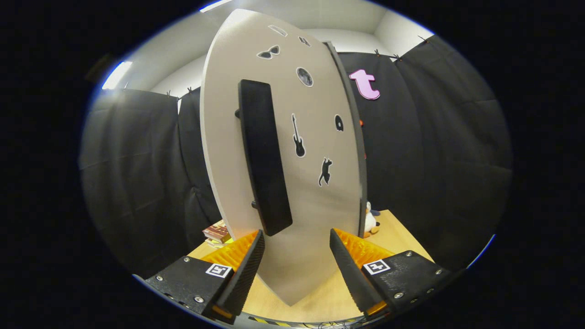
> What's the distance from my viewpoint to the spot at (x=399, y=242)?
0.414 meters
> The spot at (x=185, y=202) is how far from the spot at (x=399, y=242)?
1.278 meters
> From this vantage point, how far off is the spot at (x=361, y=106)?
0.812 meters
